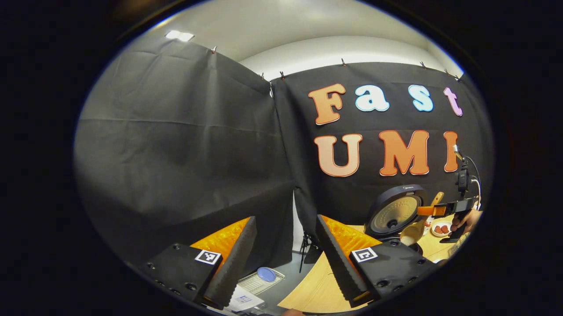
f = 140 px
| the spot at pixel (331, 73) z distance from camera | 0.85 m |
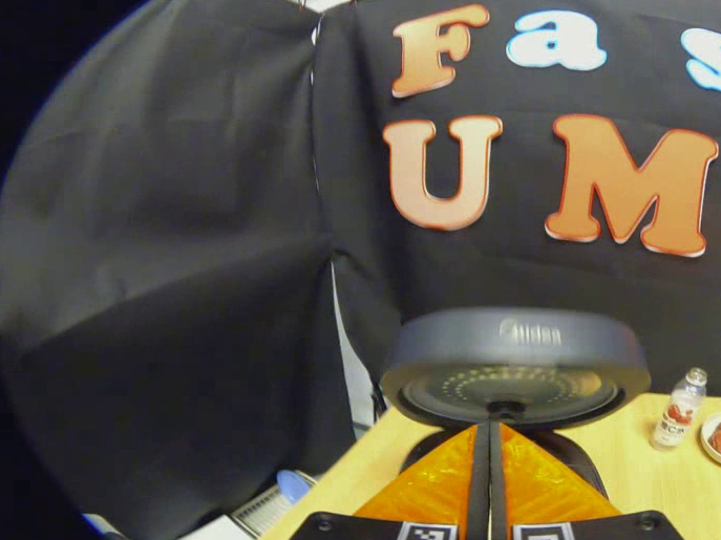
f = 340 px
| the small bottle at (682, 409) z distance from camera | 0.31 m |
